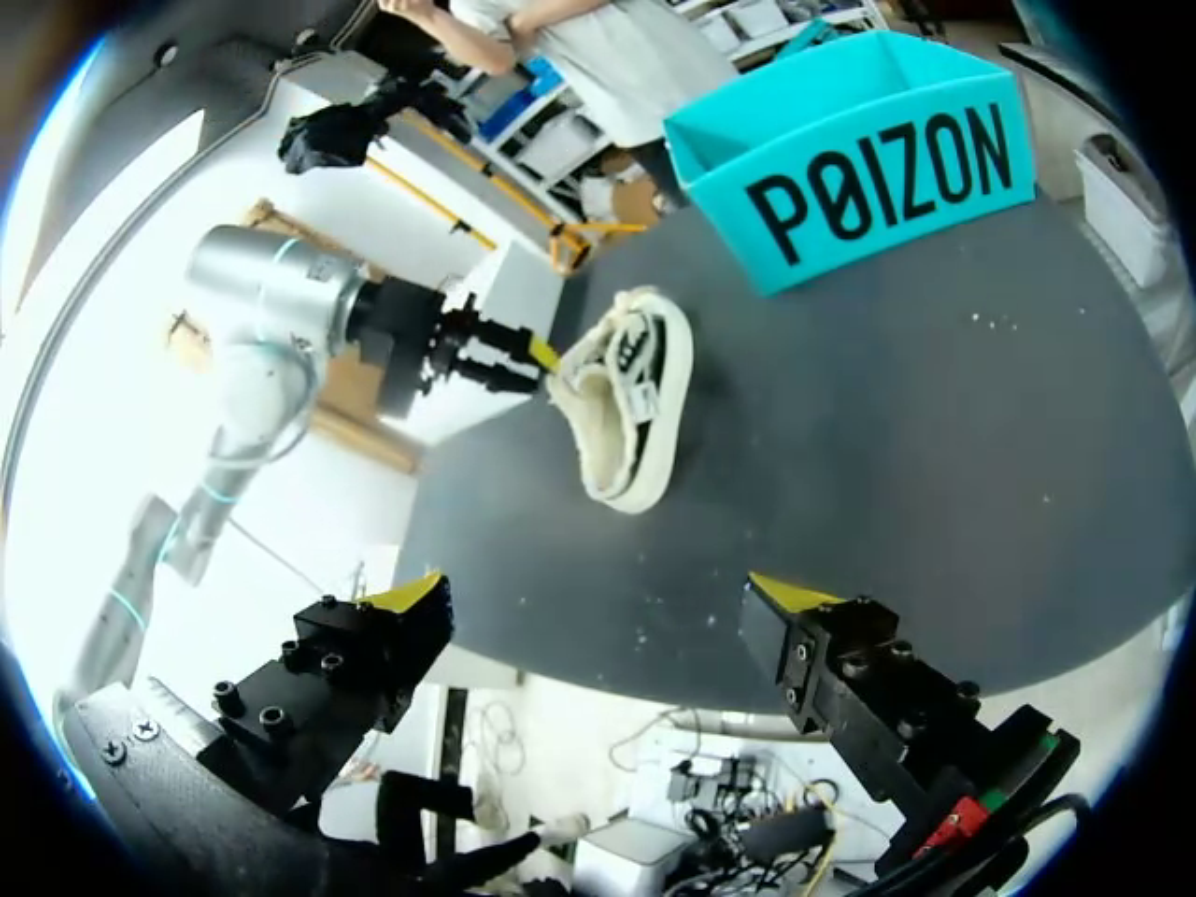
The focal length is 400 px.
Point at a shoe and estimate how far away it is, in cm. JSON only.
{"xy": [628, 402], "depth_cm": 35.0}
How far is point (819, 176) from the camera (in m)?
0.243
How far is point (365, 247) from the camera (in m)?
1.584
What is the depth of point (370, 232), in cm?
161.1
